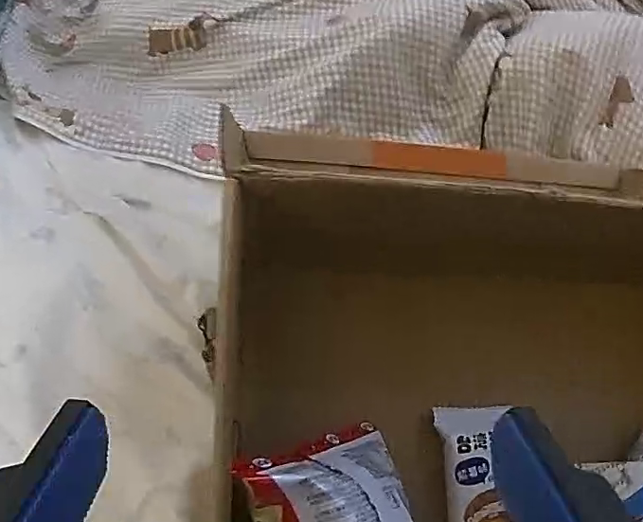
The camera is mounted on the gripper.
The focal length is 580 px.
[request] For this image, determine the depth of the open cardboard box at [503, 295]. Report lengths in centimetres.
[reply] 30.6
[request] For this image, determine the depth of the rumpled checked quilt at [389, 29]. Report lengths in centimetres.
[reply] 48.5
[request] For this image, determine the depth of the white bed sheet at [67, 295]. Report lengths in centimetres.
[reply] 36.5
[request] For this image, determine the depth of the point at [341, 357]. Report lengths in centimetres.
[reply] 28.7
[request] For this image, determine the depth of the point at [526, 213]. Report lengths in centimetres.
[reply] 22.8
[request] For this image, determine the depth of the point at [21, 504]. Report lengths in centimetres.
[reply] 7.3
